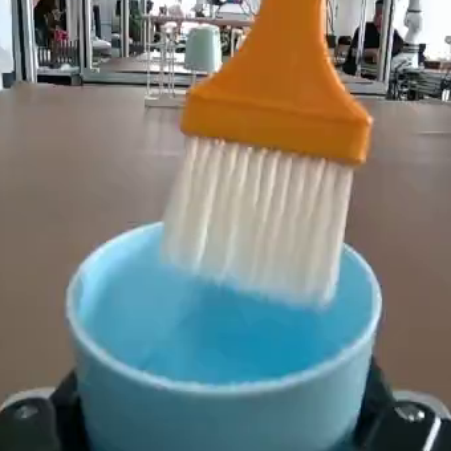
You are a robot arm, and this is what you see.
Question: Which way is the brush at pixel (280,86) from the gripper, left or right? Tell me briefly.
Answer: Looks like right.

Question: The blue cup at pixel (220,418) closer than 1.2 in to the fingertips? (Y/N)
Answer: N

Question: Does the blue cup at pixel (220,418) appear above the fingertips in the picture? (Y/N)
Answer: N.

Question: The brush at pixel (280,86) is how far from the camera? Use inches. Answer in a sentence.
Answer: The brush at pixel (280,86) sits about 4.2 in away.

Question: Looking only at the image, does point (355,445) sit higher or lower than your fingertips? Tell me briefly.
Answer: Point (355,445) is lower in the image.

